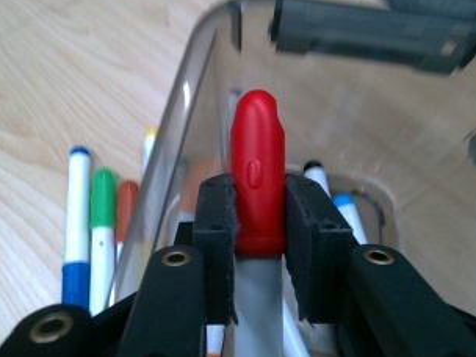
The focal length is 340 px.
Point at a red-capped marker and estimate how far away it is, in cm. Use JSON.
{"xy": [256, 132], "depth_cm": 10.7}
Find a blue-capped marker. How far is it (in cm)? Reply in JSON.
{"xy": [77, 245], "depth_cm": 22.0}
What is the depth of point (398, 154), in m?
0.266
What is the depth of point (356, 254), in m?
0.070
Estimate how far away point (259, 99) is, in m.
0.114
